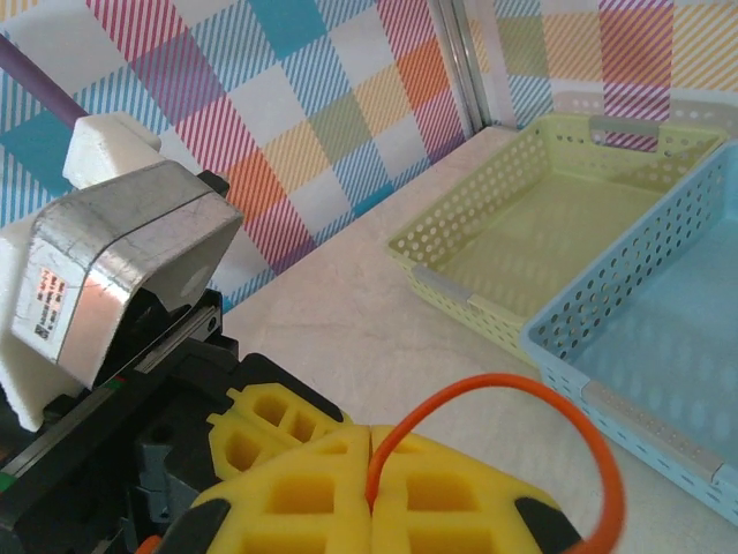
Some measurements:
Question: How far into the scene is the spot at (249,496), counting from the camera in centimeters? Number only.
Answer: 6.5

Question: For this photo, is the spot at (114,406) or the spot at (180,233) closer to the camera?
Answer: spot at (180,233)

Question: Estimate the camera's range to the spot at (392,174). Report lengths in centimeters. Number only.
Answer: 81.1

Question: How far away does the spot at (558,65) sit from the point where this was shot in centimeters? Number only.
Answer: 63.1

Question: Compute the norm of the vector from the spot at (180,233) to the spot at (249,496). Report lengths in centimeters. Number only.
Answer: 5.7

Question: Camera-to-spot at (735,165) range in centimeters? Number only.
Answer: 41.1

